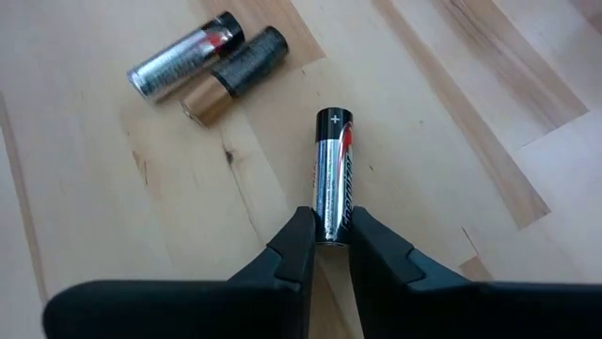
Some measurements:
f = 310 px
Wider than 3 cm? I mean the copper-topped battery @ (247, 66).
No

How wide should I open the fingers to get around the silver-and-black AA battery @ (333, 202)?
1.2 cm

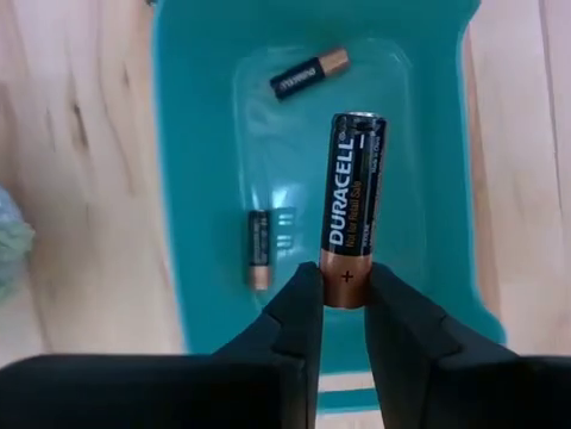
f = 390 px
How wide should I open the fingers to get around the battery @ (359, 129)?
1.3 cm

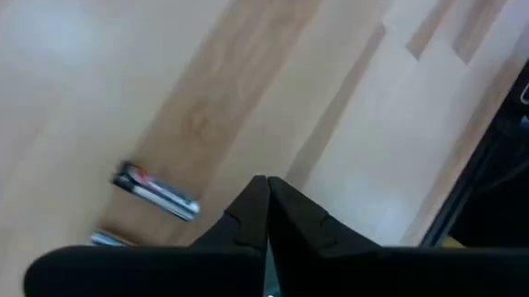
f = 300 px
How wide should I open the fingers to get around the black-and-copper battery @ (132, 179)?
1.2 cm

